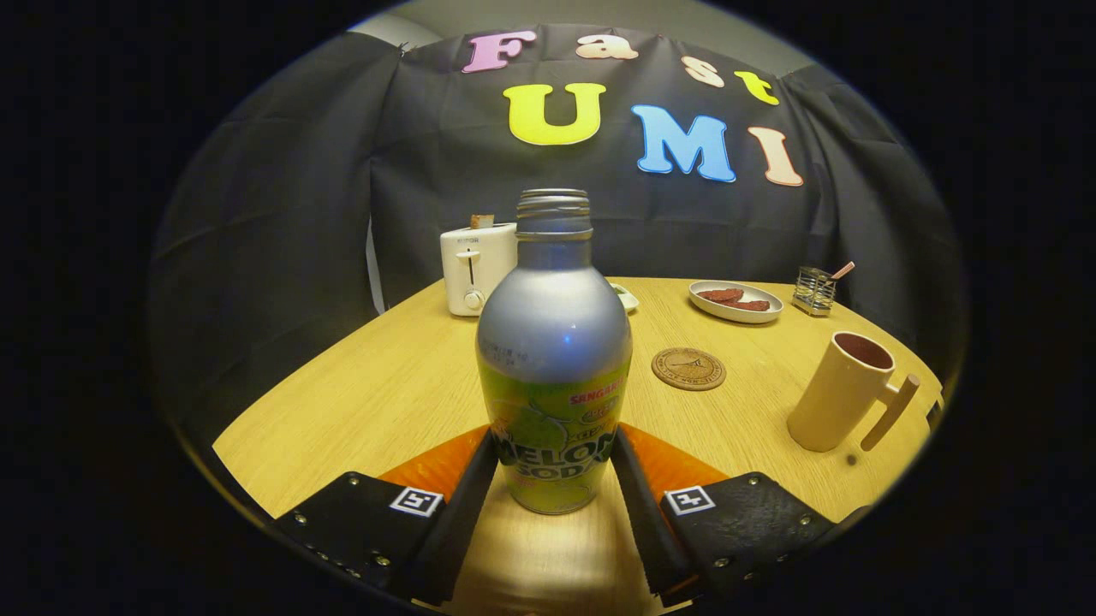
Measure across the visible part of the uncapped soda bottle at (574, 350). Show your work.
True size ≈ 5.4 cm
Endpoints: (477, 356), (631, 347)
Size in the image = sqrt((631 - 477)^2 + (356 - 347)^2) = 154 px
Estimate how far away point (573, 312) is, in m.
0.09
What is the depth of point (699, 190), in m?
0.65
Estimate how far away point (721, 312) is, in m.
0.41
